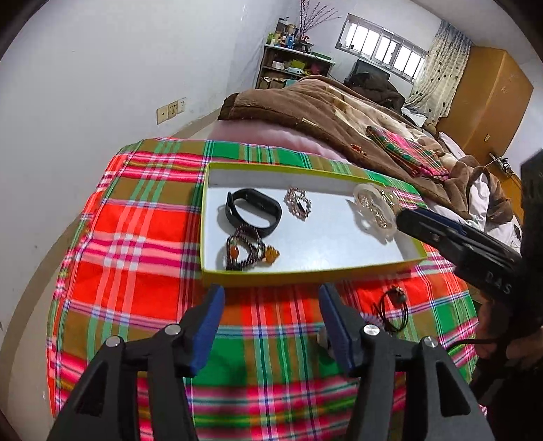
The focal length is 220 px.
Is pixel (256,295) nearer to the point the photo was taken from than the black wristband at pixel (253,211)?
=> yes
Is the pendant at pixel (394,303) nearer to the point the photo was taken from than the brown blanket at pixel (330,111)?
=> yes
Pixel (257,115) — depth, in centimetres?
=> around 46.3 centimetres
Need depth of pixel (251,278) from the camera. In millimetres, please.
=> around 174 millimetres
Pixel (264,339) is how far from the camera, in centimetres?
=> around 16.1 centimetres
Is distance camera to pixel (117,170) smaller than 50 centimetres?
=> yes
